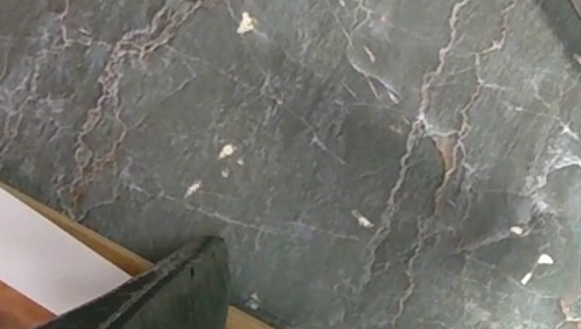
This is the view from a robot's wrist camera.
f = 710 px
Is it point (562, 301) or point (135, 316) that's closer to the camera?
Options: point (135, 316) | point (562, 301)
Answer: point (135, 316)
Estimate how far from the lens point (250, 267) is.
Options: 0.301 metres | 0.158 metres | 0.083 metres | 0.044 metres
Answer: 0.158 metres
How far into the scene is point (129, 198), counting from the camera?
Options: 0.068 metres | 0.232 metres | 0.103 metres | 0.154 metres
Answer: 0.154 metres
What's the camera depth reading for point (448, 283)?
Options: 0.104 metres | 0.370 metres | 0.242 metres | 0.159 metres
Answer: 0.159 metres
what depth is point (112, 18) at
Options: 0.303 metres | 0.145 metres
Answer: 0.145 metres
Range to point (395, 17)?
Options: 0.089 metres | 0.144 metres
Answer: 0.144 metres
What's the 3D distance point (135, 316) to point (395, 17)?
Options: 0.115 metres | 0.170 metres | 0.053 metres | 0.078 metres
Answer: 0.078 metres
